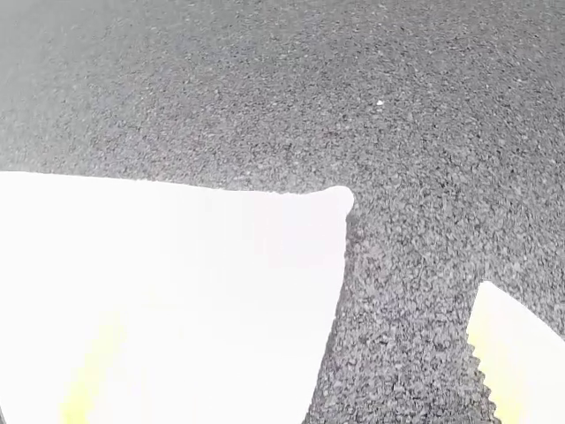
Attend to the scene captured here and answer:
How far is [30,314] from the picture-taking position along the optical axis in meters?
0.190

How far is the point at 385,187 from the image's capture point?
0.612ft

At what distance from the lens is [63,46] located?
328mm

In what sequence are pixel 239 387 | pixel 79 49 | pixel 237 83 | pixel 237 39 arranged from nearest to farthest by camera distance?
pixel 239 387
pixel 237 83
pixel 237 39
pixel 79 49

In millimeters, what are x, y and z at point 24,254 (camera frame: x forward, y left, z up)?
(212, 134, -17)

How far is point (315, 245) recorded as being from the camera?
7.06 inches

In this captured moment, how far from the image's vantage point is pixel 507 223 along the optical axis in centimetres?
16.5

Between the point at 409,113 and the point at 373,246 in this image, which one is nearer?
the point at 373,246

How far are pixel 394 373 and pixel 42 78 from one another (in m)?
0.313

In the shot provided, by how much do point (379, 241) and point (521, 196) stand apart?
0.060 m

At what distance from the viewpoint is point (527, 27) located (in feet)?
0.734

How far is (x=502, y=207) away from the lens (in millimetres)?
170

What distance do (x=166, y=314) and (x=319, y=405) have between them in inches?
2.62

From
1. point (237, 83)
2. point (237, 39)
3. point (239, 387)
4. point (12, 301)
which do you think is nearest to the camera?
point (239, 387)

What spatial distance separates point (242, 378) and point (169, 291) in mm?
47

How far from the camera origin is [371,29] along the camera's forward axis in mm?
244

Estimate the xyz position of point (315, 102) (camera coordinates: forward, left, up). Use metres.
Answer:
(0.220, -0.012, 0.055)

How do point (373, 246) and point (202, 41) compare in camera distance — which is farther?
point (202, 41)

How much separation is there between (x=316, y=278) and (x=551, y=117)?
129 millimetres

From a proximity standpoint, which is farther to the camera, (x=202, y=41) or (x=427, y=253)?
(x=202, y=41)

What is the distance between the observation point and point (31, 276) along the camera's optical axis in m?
0.203

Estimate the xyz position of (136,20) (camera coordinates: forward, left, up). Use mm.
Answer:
(314, 112, 147)

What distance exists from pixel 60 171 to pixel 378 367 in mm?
192
